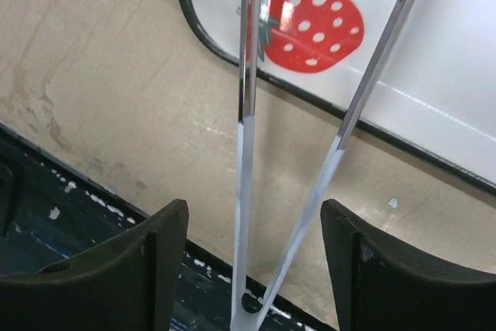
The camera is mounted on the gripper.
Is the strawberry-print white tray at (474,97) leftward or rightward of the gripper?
Right

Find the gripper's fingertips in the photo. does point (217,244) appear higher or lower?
Lower

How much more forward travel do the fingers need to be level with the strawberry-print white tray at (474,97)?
1.8 inches

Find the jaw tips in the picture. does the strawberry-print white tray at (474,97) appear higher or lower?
Higher

